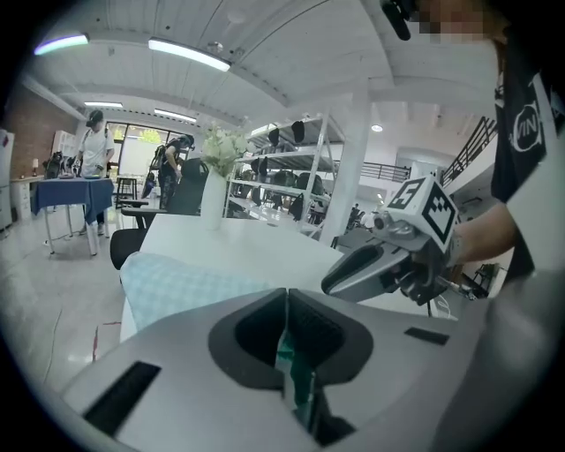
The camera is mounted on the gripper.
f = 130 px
[request] Can you estimate how far the point at (x=264, y=105) is from the point at (x=310, y=104), in m? Digits only.
[reply] 1.21
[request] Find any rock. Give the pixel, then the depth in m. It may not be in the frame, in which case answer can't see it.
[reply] can't see it
[request] Which one is more in the foreground, the point at (x=332, y=121) or the point at (x=175, y=239)?
[reply] point at (x=175, y=239)
[request] At which pixel can you see a white desk, and how far away, in m? It may not be in the frame, in which case answer can't see it.
[reply] (x=257, y=244), 0.40 m
